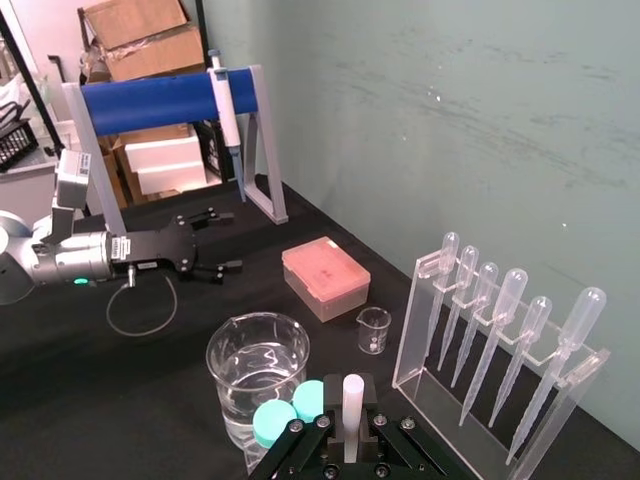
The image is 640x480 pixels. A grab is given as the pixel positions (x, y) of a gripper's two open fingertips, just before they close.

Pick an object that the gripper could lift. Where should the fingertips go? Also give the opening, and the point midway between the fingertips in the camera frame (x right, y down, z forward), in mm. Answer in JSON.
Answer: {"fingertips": [[348, 330], [396, 337]], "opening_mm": 63, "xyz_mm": [63, 114, 516]}

